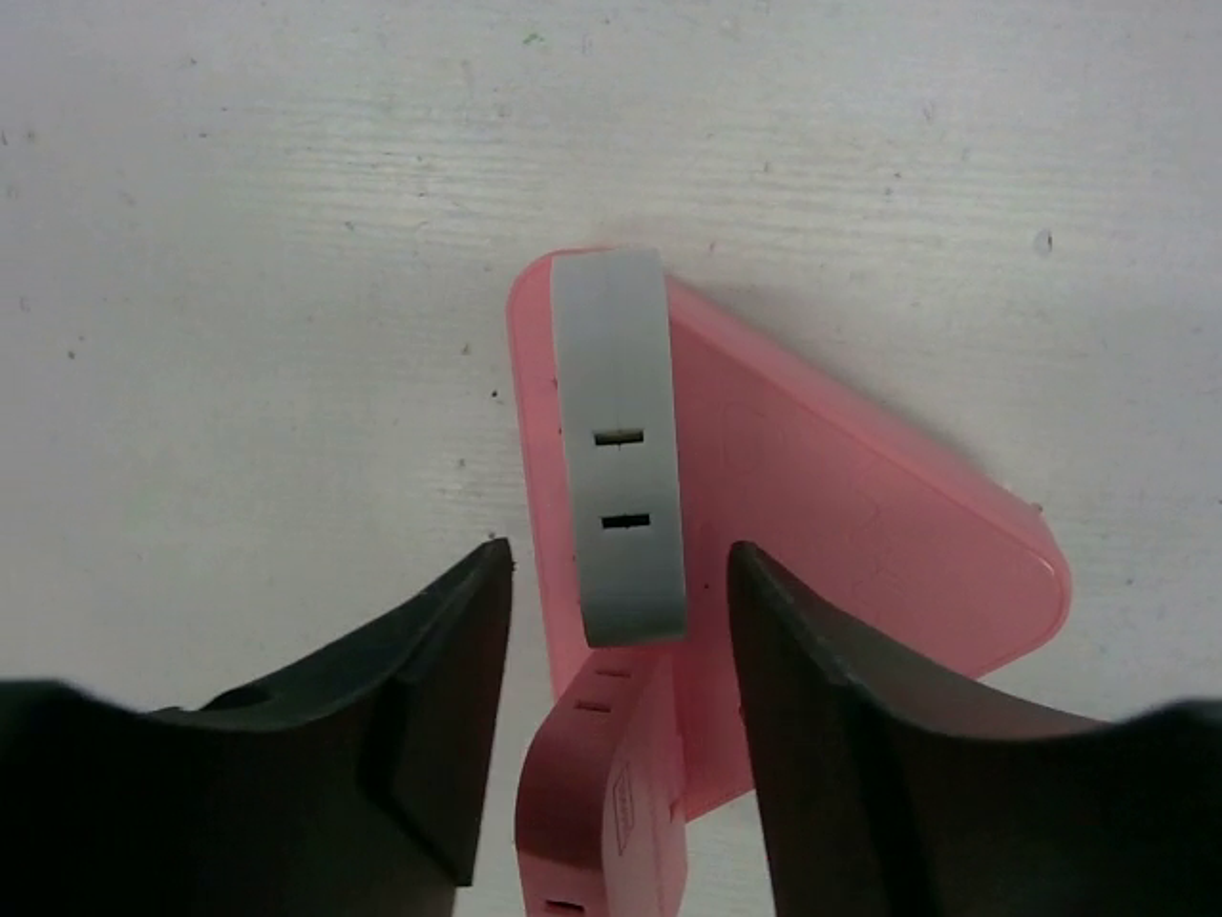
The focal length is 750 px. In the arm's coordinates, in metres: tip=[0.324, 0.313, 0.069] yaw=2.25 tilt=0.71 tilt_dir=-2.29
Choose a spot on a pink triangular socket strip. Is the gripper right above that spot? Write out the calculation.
Pink triangular socket strip: pixel (795, 467)
Going straight down, the gripper lands at: (619, 560)
Error right in the picture ≈ 0.034 m
Error up in the picture ≈ 0.017 m
Picture right, in the arm's axes = (cos(yaw), sin(yaw)) = (cos(2.25), sin(2.25)) = (-0.628, 0.778)
Picture up, in the arm's axes = (-sin(yaw), cos(yaw)) = (-0.778, -0.628)
Move = error right × picture right + error up × picture up = 0.034 × (-0.628, 0.778) + 0.017 × (-0.778, -0.628) = (-0.035, 0.016) m
Goal = tip + move = (0.324, 0.313) + (-0.035, 0.016) = (0.289, 0.329) m
Distance to move = √((-0.035)² + 0.016²) = 0.038 m
Lined up (within 0.02 m)? 0.038 ≥ 0.02, so no
